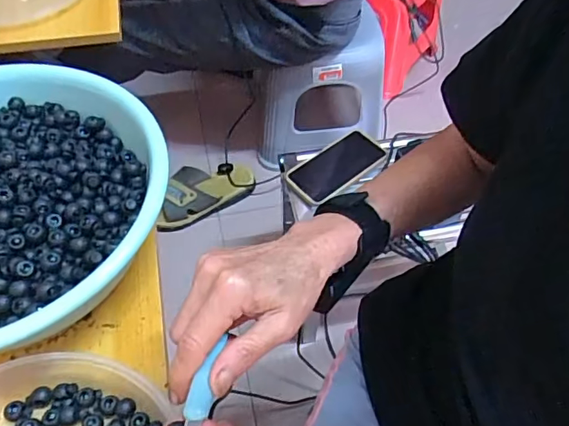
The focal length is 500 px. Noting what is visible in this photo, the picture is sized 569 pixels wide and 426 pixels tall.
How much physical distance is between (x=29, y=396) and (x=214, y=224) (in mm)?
716

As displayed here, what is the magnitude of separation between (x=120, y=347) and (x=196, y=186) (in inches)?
27.55

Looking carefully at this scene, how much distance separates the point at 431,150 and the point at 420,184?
0.037m

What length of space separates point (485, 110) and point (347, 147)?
453mm

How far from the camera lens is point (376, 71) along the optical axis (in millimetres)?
1061

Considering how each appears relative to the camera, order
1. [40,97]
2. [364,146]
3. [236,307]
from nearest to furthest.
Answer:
[236,307] < [40,97] < [364,146]

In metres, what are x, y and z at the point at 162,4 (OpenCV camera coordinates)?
(-0.242, -0.415, 1.015)

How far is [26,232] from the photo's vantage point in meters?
0.425

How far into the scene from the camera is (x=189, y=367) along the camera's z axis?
0.965ft

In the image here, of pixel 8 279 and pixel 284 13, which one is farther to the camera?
pixel 284 13

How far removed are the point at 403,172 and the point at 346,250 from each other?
95mm

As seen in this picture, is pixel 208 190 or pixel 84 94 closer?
pixel 84 94

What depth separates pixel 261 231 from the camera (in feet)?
3.697

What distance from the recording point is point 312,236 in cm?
35.4

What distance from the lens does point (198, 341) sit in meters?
0.292

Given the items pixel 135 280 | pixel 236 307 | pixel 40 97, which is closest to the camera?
pixel 236 307

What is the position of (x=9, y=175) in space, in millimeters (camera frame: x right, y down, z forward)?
(-239, -32, 451)

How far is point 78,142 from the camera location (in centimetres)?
50.0

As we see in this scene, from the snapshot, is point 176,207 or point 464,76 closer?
point 464,76

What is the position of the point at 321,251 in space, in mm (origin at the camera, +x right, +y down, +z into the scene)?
(25, 26, 346)

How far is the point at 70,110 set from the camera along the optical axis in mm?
528

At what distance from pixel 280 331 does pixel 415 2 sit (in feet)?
3.732

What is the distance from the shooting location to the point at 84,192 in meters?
0.456
